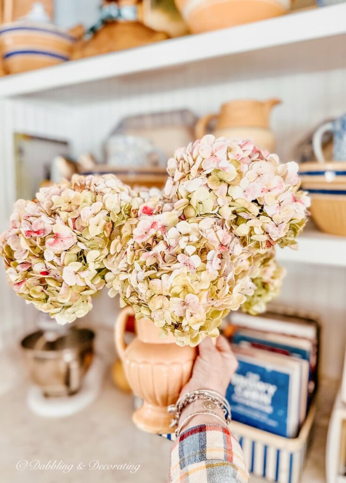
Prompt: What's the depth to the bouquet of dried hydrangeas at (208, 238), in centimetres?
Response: 70.0

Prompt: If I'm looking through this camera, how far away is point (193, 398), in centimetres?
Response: 83.4

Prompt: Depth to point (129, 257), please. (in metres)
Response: 0.721

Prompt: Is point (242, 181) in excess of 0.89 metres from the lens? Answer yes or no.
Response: no

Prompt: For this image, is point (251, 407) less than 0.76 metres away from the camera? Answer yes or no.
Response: no

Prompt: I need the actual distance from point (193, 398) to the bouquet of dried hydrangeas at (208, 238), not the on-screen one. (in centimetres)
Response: 27.4

